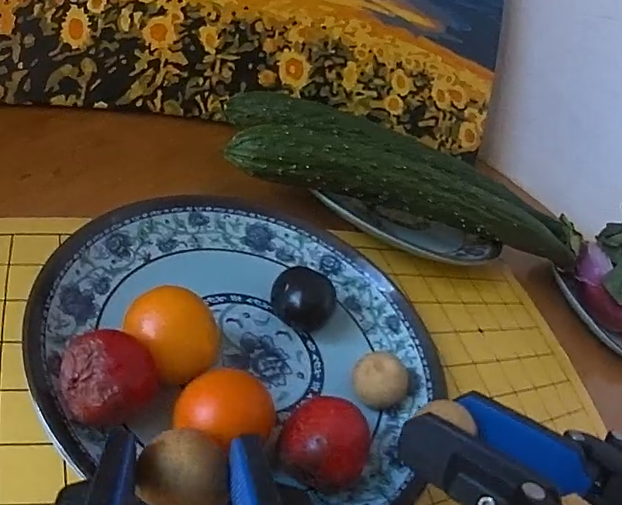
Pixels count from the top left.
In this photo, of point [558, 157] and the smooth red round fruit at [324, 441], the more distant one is point [558, 157].
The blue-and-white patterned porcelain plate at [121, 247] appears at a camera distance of 20 cm.
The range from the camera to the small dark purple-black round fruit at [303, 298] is 20 cm.
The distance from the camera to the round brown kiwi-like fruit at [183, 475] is 11 cm.
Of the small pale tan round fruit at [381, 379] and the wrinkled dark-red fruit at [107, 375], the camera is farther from the small pale tan round fruit.
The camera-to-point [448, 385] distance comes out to 23 cm.
